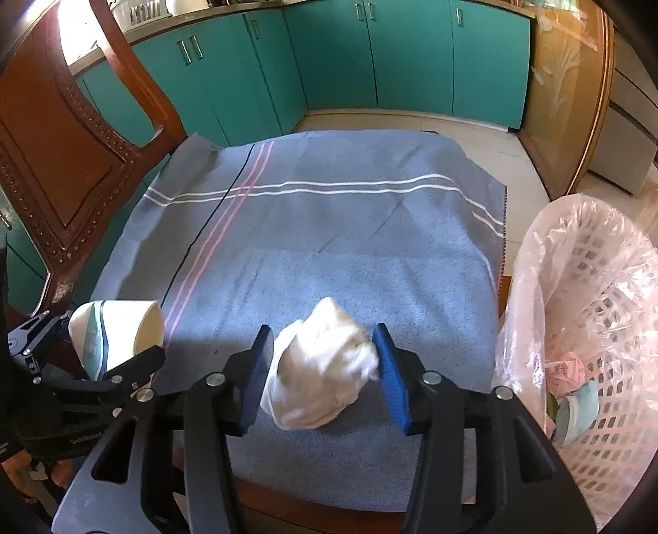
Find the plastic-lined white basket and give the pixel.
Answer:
(596,312)

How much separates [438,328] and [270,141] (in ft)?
1.059

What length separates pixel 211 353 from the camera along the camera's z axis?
0.576ft

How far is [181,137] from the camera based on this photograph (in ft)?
1.087

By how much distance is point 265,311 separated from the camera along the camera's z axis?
0.617 ft

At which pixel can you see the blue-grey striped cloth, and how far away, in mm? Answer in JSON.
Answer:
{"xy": [329, 230], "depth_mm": 220}

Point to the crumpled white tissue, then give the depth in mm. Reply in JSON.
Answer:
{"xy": [321, 370], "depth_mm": 108}

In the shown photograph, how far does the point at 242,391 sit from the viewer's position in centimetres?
7.1

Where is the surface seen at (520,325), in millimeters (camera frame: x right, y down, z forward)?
(96, 29, 95)

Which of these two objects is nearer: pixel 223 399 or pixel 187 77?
pixel 223 399

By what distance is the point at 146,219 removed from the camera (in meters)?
0.311

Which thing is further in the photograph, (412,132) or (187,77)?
(187,77)

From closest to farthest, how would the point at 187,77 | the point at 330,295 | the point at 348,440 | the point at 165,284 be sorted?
the point at 348,440, the point at 330,295, the point at 165,284, the point at 187,77

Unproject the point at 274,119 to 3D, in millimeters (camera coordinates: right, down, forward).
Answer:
(-244, -715, 1062)

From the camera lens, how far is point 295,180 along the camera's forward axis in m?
0.271

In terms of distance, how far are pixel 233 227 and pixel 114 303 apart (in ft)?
0.480

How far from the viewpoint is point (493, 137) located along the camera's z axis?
100.7cm

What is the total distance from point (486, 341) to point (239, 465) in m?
0.178

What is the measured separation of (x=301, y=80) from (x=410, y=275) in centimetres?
148.8

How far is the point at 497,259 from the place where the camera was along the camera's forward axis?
200 mm
